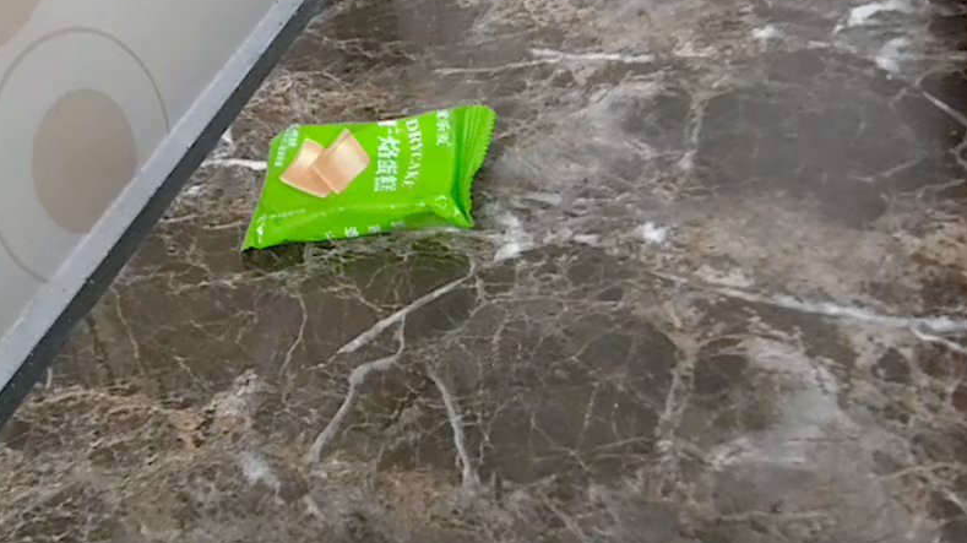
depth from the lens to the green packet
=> 268 millimetres
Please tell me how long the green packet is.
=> 75 millimetres
